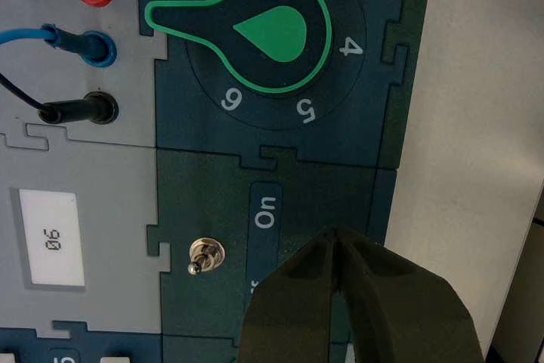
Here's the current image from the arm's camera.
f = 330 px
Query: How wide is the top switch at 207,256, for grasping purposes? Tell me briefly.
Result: For the top switch at 207,256, the width is 0.7 in.
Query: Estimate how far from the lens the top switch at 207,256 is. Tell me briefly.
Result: Seen from the camera, the top switch at 207,256 lies at a depth of 6.1 in.
